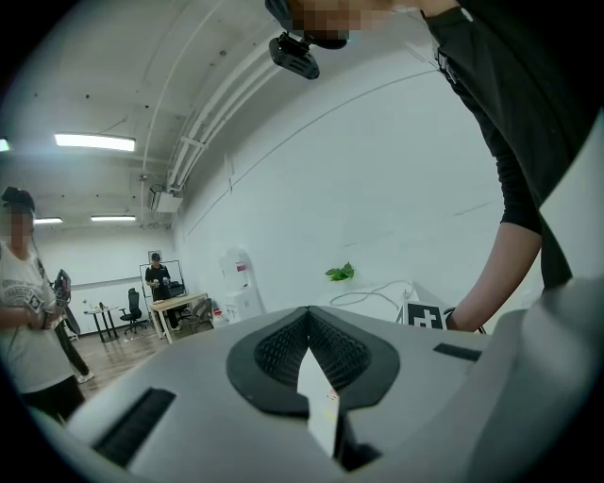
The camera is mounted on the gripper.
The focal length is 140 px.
(1) The surface at x=290, y=181 and the surface at x=190, y=223: which one is nearer to the camera?
Solution: surface at x=290, y=181
(2) The surface at x=314, y=235 and the surface at x=196, y=311: which one is nearer to the camera?
Solution: surface at x=314, y=235
(3) The surface at x=202, y=227 and the surface at x=355, y=267: which one is nearer to the camera?
Solution: surface at x=355, y=267
